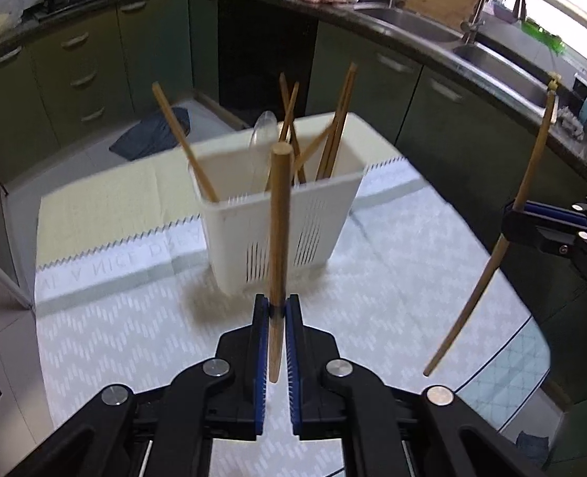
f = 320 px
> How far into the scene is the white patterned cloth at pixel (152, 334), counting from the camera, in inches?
about 12.5 inches
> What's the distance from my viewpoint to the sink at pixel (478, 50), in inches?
about 35.6 inches
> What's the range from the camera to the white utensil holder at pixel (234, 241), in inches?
about 10.6 inches
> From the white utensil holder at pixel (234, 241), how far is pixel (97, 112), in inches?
about 65.1 inches
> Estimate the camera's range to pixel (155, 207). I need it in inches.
about 16.5 inches
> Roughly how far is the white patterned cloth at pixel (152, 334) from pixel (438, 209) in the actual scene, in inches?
about 17.5 inches
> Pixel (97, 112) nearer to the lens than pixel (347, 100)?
no
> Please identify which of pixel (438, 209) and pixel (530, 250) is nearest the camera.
pixel (438, 209)
